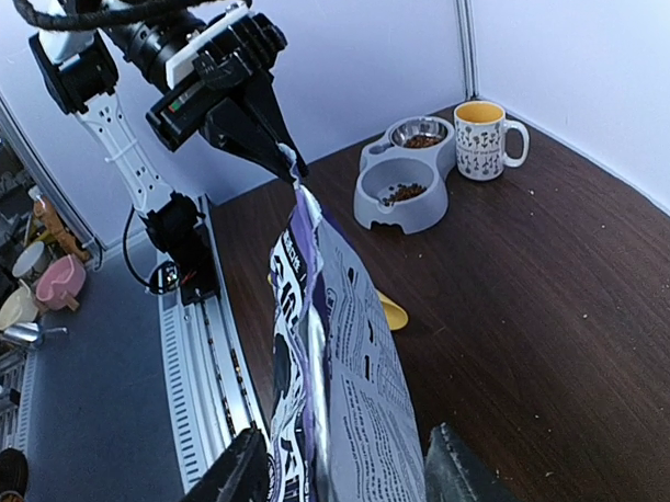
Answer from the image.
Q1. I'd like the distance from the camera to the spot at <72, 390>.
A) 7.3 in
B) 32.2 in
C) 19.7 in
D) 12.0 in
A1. C)

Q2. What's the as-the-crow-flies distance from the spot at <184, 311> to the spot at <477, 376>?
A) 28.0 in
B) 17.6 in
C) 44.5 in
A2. B)

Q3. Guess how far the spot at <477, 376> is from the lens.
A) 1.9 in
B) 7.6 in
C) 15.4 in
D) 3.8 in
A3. C)

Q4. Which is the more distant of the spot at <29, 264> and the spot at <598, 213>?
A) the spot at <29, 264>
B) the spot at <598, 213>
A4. A)

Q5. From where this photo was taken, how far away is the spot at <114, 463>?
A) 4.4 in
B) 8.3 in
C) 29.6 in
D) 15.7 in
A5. D)

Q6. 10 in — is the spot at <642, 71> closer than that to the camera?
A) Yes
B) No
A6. B)

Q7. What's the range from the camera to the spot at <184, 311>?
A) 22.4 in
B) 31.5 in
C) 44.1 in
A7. A)

